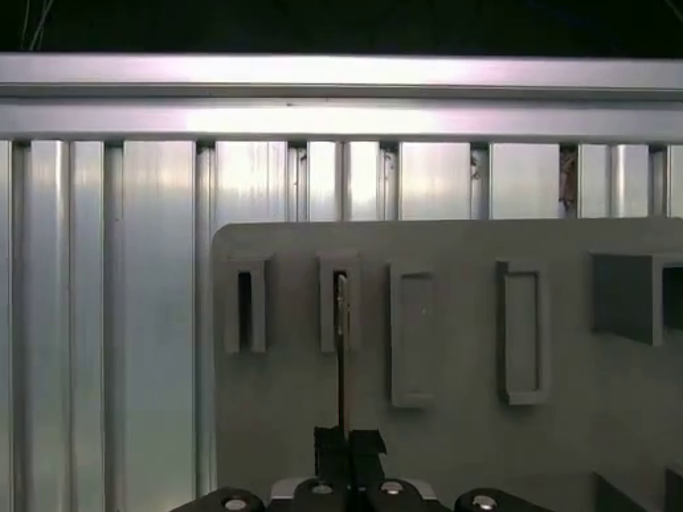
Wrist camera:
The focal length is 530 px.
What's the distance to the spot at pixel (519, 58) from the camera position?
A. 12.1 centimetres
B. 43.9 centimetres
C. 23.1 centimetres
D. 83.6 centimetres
C
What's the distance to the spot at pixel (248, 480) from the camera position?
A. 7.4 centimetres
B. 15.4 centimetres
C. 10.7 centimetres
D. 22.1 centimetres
D
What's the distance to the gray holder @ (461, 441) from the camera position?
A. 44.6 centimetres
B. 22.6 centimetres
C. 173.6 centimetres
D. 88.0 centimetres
B
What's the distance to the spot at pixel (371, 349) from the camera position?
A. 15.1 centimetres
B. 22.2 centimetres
B
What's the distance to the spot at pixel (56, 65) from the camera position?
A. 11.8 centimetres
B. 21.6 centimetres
B
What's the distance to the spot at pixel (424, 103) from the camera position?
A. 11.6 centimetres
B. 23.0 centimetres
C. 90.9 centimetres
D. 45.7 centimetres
B
